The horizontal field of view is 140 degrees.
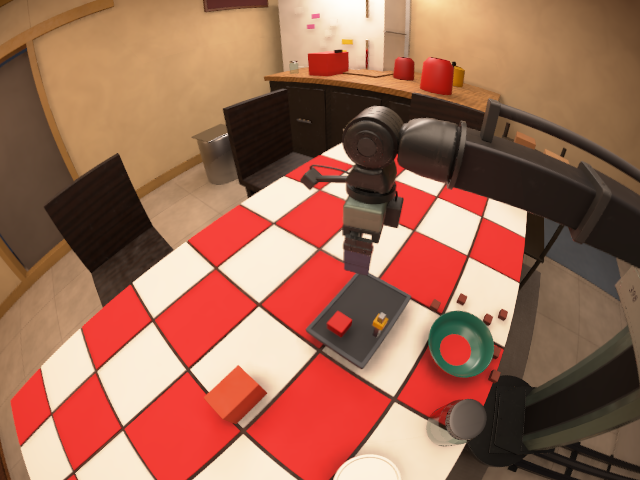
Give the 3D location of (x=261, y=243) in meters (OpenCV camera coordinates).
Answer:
(-0.184, 0.011, 0.809)

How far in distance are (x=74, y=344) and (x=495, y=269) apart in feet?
4.448

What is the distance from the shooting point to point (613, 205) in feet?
0.508

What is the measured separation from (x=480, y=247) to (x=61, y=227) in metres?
1.811

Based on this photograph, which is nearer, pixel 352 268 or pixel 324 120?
pixel 352 268

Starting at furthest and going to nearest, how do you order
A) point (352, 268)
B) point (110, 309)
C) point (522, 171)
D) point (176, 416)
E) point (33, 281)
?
point (33, 281) → point (110, 309) → point (176, 416) → point (352, 268) → point (522, 171)

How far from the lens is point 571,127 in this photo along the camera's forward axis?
163.0cm

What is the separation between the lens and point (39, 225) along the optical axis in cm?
161.5

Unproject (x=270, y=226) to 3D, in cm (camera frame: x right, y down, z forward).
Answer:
(-16.8, -4.6, 87.5)

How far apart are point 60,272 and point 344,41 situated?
12.574ft

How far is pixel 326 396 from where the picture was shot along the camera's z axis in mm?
475

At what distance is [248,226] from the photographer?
34.29 inches

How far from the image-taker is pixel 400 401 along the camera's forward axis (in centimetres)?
46.1

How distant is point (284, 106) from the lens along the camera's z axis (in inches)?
62.04

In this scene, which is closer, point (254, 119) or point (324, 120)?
point (254, 119)

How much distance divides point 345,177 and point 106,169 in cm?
126.6

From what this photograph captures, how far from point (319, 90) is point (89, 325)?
2290mm

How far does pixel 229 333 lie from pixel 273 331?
11.5 centimetres

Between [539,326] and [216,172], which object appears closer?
[539,326]

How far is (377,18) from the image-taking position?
186.4cm

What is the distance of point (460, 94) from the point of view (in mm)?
1677

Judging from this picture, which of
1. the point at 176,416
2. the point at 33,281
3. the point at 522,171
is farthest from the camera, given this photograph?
the point at 33,281

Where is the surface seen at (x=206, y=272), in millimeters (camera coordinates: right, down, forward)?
(-340, 97, 729)
